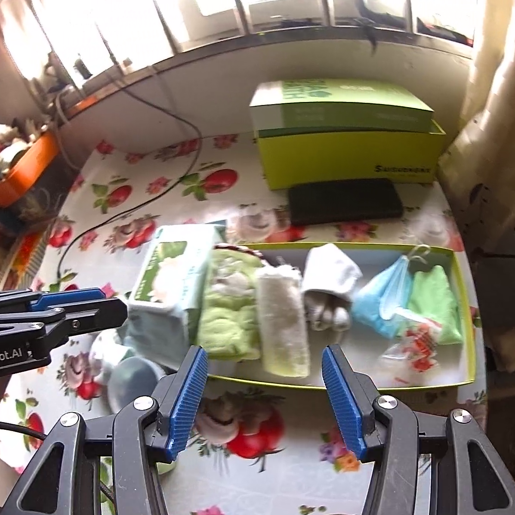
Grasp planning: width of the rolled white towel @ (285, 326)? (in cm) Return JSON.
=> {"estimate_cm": 4.4}
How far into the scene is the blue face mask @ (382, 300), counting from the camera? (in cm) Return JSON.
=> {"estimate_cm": 24.2}
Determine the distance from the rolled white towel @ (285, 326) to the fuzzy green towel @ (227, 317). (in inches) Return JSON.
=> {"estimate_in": 2.2}
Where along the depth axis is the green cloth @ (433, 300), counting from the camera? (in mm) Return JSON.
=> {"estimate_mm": 240}
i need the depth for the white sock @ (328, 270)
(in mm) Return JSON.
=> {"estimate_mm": 244}
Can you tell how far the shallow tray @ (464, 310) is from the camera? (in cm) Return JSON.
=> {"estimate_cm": 21.8}
